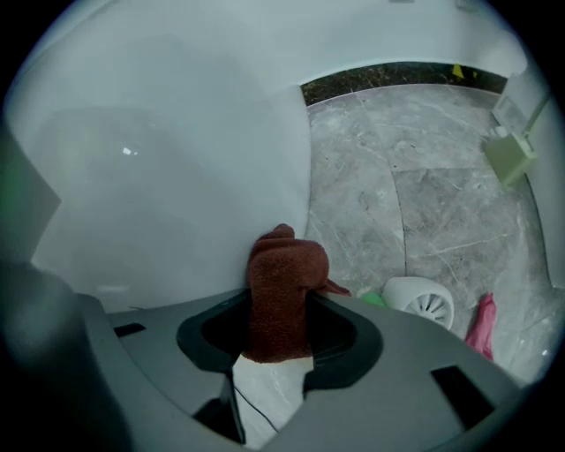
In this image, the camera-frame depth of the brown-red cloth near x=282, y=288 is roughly 3.2 inches.
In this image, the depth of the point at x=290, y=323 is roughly 3.0 inches.
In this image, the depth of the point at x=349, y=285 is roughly 9.7 inches.
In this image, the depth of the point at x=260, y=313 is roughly 3.1 inches.
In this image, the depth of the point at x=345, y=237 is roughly 10.8 inches.
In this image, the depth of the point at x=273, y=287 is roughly 3.2 inches.
